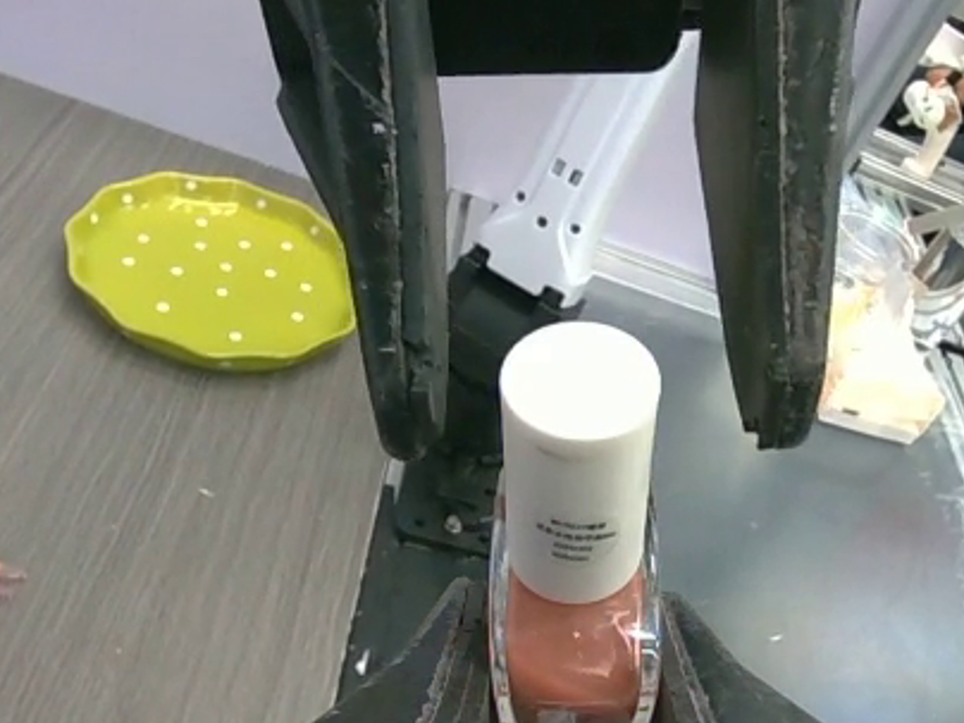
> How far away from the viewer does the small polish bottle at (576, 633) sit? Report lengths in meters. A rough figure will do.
Depth: 0.11 m.
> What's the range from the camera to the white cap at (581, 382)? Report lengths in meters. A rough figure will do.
That's 0.09 m.
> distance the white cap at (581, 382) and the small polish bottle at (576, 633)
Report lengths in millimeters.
About 34 mm apart.
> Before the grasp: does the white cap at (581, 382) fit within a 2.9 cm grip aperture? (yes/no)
Yes
